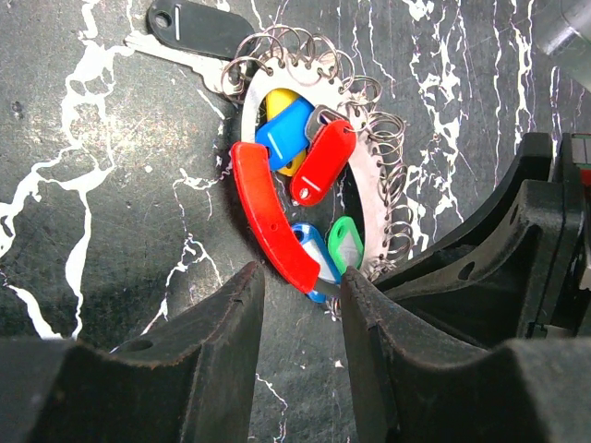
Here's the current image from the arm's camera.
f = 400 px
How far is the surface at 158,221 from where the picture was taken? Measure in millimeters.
173 millimeters.
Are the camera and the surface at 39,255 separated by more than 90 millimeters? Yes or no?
Yes.
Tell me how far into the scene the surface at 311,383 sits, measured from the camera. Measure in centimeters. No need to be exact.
22 centimeters.
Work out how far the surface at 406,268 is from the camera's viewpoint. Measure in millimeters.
208 millimeters.
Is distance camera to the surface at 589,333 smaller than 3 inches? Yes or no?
No.
